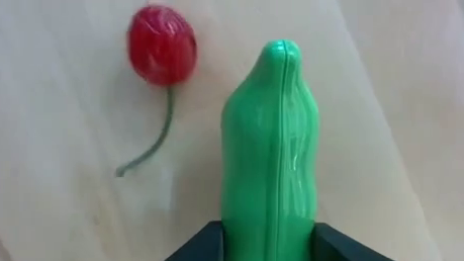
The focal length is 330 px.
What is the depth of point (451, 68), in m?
0.137
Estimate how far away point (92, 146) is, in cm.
13.4
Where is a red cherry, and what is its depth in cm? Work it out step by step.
Pixel: (161, 42)
Opposite edges: (127, 45), (195, 45)
Span in pixels = 195 - 127 = 68 px
True span: about 2.3 cm
Depth = focal length * true span / span in pixels = 330 * 2.3 / 68 = 11.2 cm
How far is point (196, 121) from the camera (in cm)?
13.4
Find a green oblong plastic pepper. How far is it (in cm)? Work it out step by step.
Pixel: (269, 116)
Opposite edges: (221, 200), (315, 200)
Span in pixels = 315 - 221 = 94 px
True span: about 2.9 cm
Depth = focal length * true span / span in pixels = 330 * 2.9 / 94 = 10.2 cm
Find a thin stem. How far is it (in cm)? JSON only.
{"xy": [141, 159], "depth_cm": 13.5}
